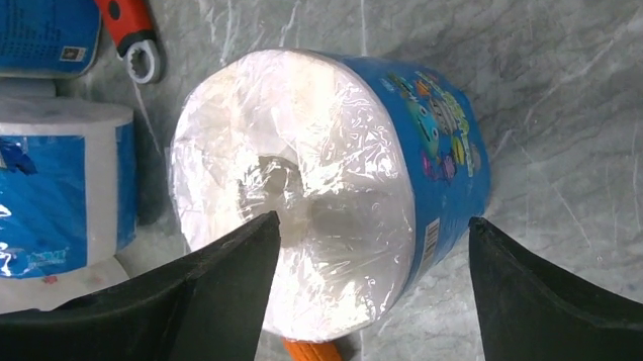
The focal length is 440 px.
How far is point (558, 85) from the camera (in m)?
0.21
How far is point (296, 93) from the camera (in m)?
0.15
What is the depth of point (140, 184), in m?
0.35
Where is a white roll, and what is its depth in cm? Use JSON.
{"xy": [41, 150], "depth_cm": 26.2}
